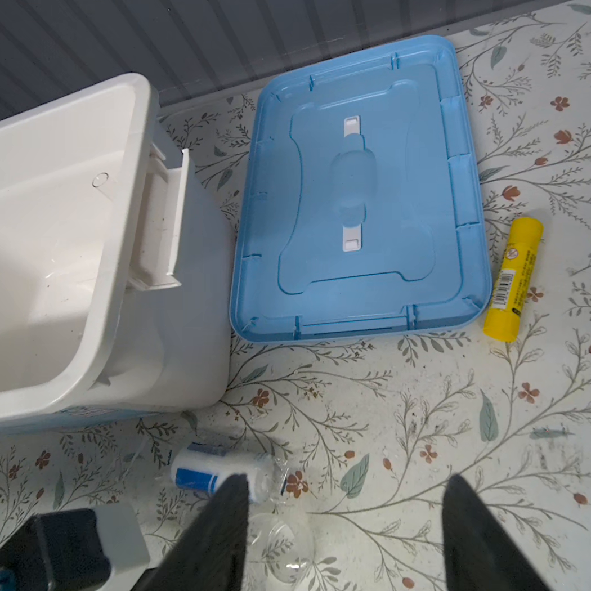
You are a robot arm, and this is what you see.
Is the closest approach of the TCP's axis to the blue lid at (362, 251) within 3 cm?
no
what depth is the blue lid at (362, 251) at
36.8 cm
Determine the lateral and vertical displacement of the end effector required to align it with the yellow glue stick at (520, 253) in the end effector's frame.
right 14.4 cm; down 3.2 cm
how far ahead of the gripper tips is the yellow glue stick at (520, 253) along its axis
21.7 cm
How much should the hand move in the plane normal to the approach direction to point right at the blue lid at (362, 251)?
right 2.1 cm; down 5.6 cm
